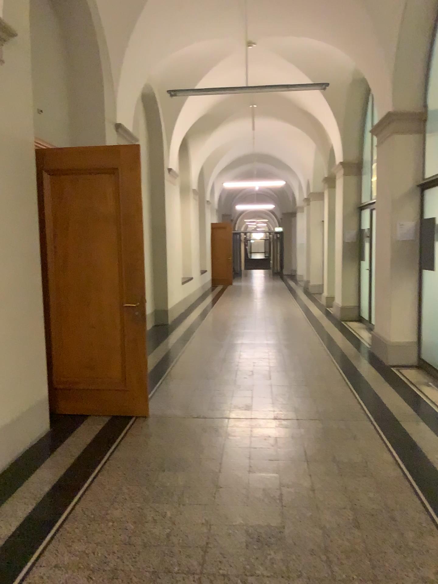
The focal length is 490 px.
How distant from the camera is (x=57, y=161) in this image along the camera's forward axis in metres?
4.23

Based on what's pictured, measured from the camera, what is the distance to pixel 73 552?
2414 millimetres

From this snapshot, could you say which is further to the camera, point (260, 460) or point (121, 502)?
point (260, 460)

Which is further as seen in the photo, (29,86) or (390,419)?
(390,419)

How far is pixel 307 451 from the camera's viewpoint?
3523 millimetres

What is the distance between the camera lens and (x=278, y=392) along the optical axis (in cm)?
485

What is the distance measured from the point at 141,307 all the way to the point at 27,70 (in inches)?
80.2

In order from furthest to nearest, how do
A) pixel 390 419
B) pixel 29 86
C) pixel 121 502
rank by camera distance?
pixel 390 419
pixel 29 86
pixel 121 502

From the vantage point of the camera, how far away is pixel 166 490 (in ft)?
9.83

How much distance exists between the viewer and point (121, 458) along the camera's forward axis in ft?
11.3

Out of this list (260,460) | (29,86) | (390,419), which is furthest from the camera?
(390,419)

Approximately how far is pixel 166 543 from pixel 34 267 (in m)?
2.27

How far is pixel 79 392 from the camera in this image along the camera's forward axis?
14.4 feet

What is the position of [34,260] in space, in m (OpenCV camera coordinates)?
(-1.44, -0.23, 3.76)

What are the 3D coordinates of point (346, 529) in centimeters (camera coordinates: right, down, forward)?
(67, 127, 258)

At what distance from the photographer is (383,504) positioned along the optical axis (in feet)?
9.28

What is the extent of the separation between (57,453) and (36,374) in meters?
0.64

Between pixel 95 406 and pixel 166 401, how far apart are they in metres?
0.69

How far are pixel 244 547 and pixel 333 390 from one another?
2633 mm

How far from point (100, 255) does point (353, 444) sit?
2.59 m

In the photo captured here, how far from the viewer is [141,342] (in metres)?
4.27

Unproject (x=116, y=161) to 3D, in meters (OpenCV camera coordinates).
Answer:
(-0.88, -1.09, 4.12)
